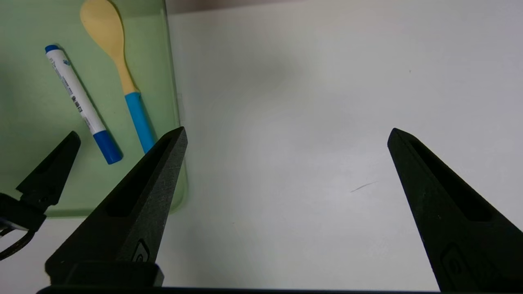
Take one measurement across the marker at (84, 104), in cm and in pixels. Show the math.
Real size ≈ 14.6 cm
Edge pixels: (50, 44), (117, 162)
Size in pixels = sqrt((117 - 50)^2 + (162 - 44)^2) = 136 px
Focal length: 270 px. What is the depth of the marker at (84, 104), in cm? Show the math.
Distance = focal length * real size / size in pixels = 270 * 14.6 / 136 = 29.0 cm
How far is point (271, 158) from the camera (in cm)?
30.3
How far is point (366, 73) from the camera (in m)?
0.28
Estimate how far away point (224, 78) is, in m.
0.29
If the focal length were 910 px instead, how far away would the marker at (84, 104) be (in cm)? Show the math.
Distance = focal length * real size / size in pixels = 910 * 14.6 / 136 = 97.7 cm
